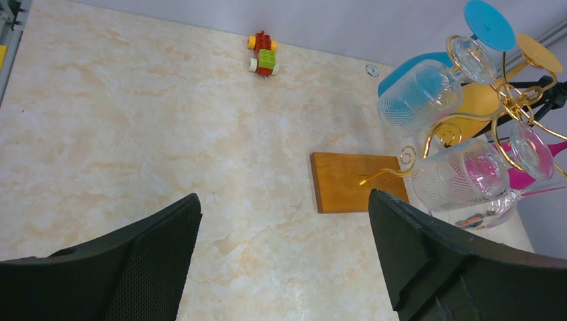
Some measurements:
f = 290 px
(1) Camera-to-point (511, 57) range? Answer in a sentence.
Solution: The camera is separated from point (511, 57) by 390 millimetres.
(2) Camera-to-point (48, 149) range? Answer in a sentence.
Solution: The camera is separated from point (48, 149) by 423 millimetres.
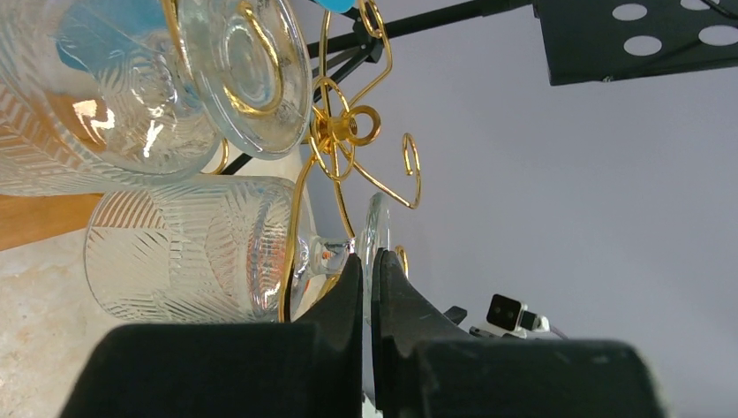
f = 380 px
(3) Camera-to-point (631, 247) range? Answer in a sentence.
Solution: The camera is separated from point (631, 247) by 665 millimetres.
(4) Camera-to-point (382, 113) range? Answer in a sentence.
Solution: The camera is separated from point (382, 113) by 778 millimetres.
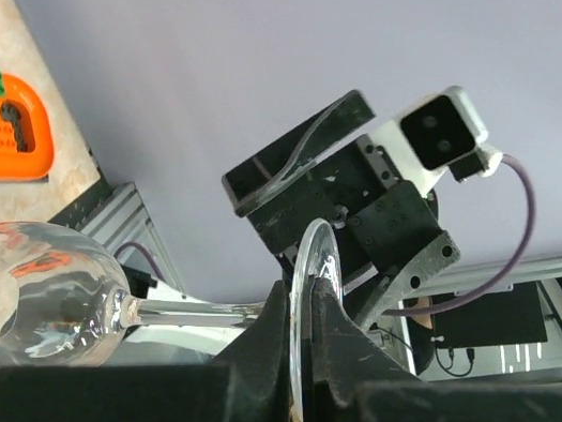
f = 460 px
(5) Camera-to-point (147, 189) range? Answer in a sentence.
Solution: The camera is separated from point (147, 189) by 838 millimetres.
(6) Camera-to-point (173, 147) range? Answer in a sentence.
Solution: The camera is separated from point (173, 147) by 788 millimetres.
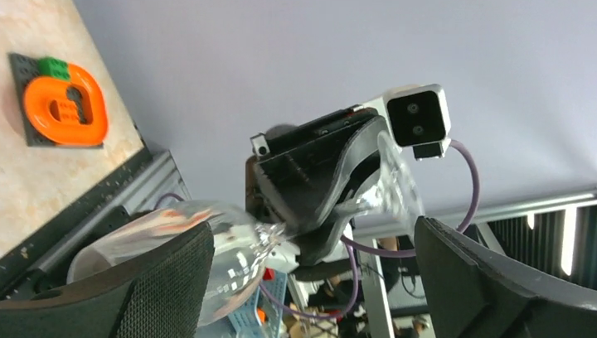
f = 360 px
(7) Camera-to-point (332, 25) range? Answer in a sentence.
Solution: The camera is separated from point (332, 25) by 668 millimetres.
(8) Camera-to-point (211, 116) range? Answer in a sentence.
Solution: The camera is separated from point (211, 116) by 784 millimetres.
